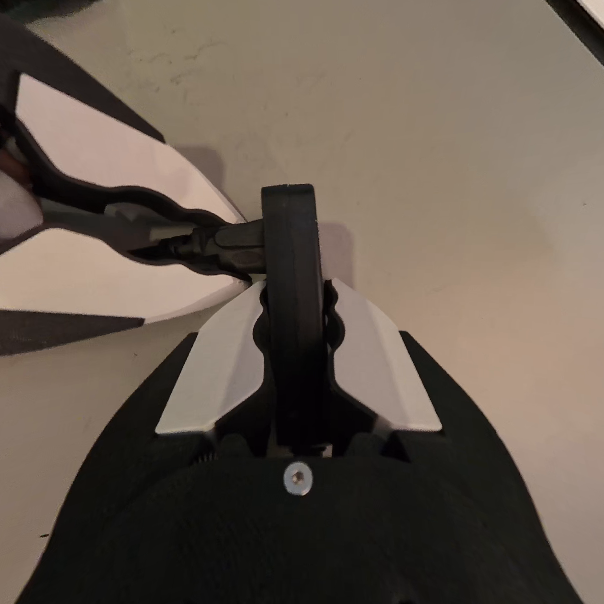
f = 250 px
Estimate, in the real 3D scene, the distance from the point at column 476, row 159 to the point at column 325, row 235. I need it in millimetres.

103 millimeters

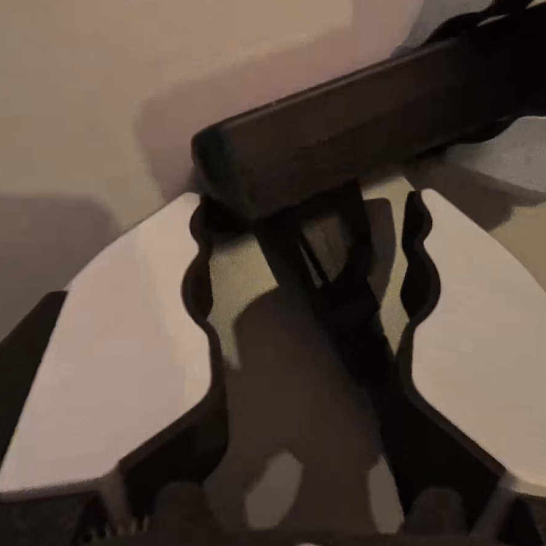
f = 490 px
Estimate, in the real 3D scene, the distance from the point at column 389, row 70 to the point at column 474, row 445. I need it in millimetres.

86 millimeters

